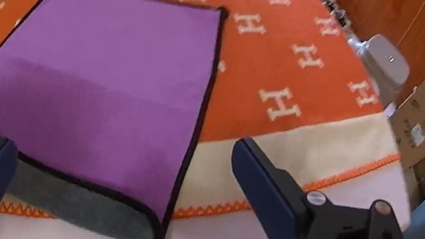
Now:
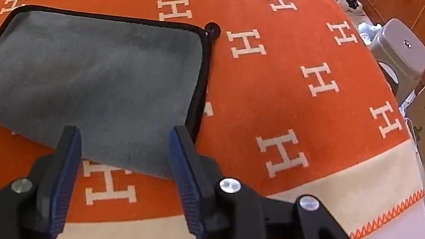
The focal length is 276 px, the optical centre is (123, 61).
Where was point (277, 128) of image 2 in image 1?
[275, 86]
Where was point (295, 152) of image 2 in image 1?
[290, 104]
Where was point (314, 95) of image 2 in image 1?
[303, 67]
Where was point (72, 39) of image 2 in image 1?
[108, 6]
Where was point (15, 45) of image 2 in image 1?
[56, 7]
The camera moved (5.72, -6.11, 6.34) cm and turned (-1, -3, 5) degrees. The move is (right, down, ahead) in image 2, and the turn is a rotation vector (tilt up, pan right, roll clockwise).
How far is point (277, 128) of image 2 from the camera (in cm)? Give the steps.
Match in image 1: (275, 86)
Lens distortion: too large to triangulate
Depth by eye ~ 25.0 cm
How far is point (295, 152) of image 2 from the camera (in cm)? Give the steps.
Match in image 1: (290, 104)
Lens distortion: too large to triangulate
Depth by eye ~ 22.9 cm
